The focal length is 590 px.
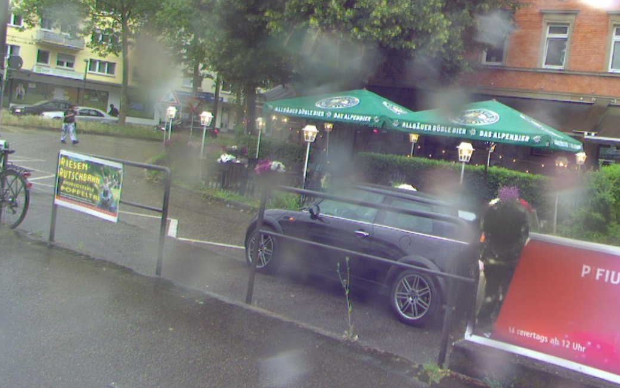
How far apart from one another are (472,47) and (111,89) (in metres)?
44.9

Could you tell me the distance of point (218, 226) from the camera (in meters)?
12.1

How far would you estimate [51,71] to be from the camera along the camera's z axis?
181 feet

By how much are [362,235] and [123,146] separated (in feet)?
85.4

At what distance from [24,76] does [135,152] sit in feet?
106

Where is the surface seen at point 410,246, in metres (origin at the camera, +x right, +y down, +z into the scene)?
(1.12, 0.57, 6.53)

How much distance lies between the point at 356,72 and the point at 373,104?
8.58 m

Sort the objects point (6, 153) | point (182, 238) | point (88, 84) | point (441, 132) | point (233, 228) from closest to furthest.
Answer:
point (6, 153), point (182, 238), point (233, 228), point (441, 132), point (88, 84)

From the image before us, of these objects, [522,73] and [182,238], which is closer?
[182,238]

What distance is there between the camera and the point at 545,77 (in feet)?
78.9

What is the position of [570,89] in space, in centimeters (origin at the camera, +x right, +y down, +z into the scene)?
(1095, -420, 2343)

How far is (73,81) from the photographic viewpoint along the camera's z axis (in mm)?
57656

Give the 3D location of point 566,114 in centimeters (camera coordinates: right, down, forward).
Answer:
(1033, -305, 2245)

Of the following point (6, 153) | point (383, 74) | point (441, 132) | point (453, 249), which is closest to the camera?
point (453, 249)

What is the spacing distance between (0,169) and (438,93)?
21.5m

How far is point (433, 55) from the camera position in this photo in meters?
19.0

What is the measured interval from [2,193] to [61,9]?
98.1ft

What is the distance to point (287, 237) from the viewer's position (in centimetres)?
791

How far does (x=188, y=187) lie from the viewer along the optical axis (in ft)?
58.7

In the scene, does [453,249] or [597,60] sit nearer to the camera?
[453,249]

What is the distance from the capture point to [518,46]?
24.8 m

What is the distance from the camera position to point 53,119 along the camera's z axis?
3802cm

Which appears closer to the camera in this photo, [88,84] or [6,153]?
[6,153]
